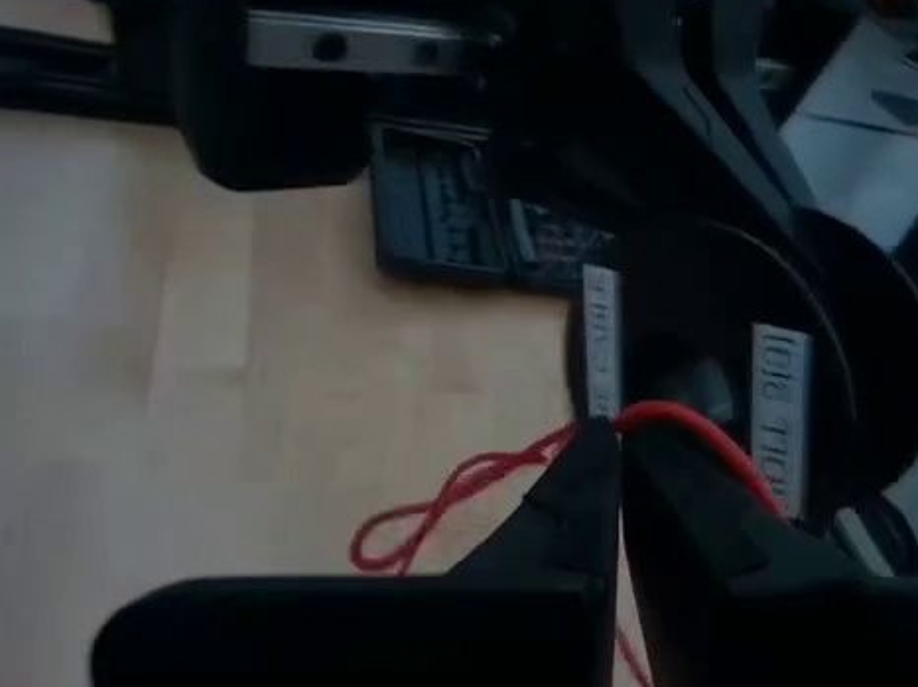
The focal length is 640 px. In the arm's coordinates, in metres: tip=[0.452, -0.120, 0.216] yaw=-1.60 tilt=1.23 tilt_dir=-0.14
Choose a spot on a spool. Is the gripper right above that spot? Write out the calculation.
Spool: pixel (769, 374)
Going straight down, the gripper lands: below the picture
Error right in the picture ≈ 0.029 m
Error up in the picture ≈ 0.016 m
Picture right, in the arm's axes = (cos(yaw), sin(yaw)) = (cos(-1.60), sin(-1.60)) = (-0.029, -1.000)
Picture up, in the arm's axes = (-sin(yaw), cos(yaw)) = (1.000, -0.029)
Move = error right × picture right + error up × picture up = 0.029 × (-0.029, -1.000) + 0.016 × (1.000, -0.029) = (0.015, -0.029) m
Target = tip + move = (0.452, -0.120) + (0.015, -0.029) = (0.467, -0.149) m
Distance to move = √(0.015² + (-0.029)²) = 0.033 m
Lined up (within 0.02 m)? 0.033 ≥ 0.02, so no
